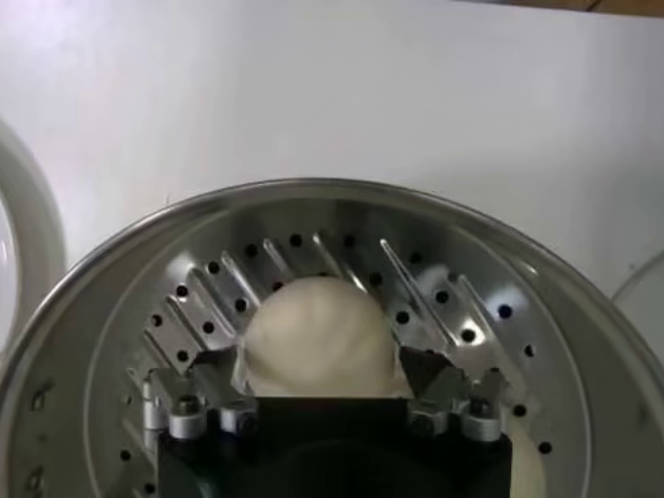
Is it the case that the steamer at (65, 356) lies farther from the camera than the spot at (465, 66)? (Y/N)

N.

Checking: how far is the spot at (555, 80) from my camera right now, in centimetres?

About 36.4 centimetres from the camera.

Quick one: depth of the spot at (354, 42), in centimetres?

It's about 36.3 centimetres away.

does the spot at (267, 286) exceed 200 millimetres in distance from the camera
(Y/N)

Y.

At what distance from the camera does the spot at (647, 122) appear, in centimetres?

36.6 centimetres.

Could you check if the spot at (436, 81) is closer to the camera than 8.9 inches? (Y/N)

N.

